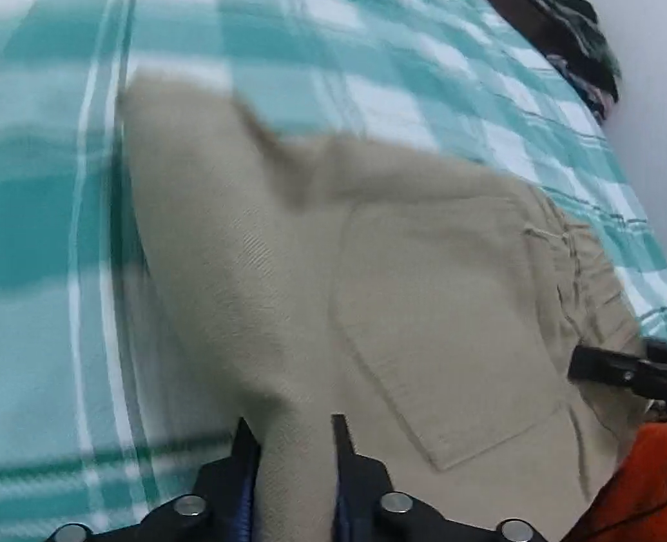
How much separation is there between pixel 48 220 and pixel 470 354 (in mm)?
212

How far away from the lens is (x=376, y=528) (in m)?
0.066

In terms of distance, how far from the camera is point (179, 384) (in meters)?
0.149

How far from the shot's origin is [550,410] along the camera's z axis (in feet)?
0.632

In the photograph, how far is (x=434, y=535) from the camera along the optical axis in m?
0.062

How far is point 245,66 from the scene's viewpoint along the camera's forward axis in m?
0.269

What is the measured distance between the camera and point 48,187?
0.160 meters

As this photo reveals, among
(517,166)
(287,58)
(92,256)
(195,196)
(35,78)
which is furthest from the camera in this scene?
(517,166)

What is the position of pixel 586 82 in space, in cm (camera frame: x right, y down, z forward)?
(120.7, -92.2, 144.5)

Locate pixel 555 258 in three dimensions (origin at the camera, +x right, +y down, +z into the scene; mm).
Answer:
(150, -13, 239)

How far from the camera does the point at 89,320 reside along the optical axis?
14.5cm

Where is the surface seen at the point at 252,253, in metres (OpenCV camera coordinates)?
(-0.026, -0.006, 0.126)

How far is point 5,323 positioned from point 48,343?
0.91 inches

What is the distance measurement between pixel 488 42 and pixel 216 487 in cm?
80.6

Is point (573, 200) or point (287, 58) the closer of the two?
point (287, 58)

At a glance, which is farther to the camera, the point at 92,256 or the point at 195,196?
the point at 92,256

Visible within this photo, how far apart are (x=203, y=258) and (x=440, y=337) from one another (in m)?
0.108

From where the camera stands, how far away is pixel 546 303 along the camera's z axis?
225 millimetres

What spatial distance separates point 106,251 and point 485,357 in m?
0.187

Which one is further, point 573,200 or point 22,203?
point 573,200

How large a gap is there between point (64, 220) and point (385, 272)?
0.152 metres

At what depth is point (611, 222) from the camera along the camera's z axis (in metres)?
0.521

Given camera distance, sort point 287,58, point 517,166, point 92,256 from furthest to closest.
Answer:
point 517,166, point 287,58, point 92,256
